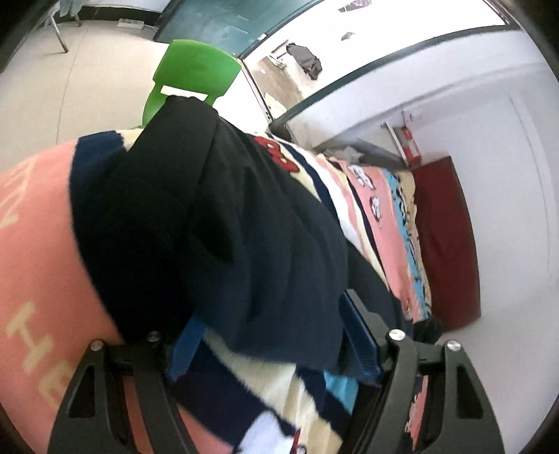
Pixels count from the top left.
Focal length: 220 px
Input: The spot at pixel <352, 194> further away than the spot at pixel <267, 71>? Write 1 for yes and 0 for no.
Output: 0
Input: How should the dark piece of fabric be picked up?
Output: Pinch a loose fold and lift gently.
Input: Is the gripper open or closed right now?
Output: The gripper is open, with its two fingers spread apart.
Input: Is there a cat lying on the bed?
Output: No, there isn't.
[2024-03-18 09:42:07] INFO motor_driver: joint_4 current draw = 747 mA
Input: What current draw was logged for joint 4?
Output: The logged current draw for joint 4 was 747 mA.
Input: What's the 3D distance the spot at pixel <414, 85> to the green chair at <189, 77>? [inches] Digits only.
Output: 41
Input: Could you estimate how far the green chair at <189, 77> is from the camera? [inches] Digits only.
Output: 17
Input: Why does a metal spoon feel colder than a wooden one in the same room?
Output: Metal conducts heat away from your hand faster than wood does.
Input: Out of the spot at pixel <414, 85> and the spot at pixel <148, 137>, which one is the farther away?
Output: spot at pixel <414, 85>
